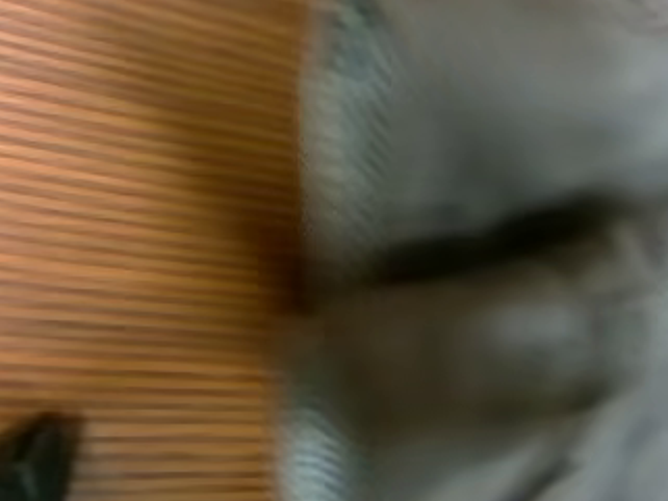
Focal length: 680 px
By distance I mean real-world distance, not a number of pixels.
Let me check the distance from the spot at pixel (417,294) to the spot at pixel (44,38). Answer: 70 mm.
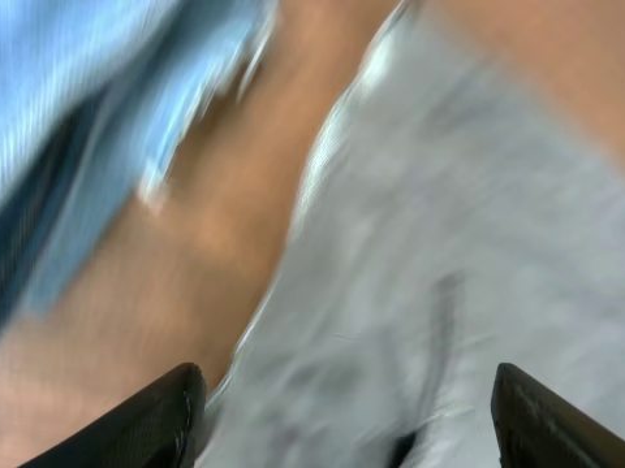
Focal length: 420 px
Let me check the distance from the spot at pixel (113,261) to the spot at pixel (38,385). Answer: 54 mm.
